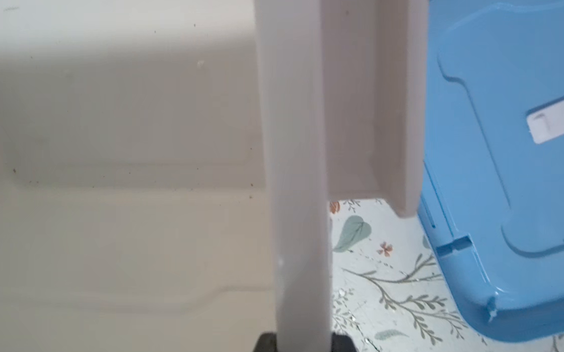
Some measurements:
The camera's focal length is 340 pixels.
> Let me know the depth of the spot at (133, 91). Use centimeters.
24.7 cm
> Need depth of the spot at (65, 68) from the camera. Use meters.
0.257 m
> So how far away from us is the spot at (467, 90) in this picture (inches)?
8.4 in
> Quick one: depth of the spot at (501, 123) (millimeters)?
211 mm
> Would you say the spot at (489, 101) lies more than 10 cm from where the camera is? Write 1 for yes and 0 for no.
1
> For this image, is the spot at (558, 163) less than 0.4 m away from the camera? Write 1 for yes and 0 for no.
1
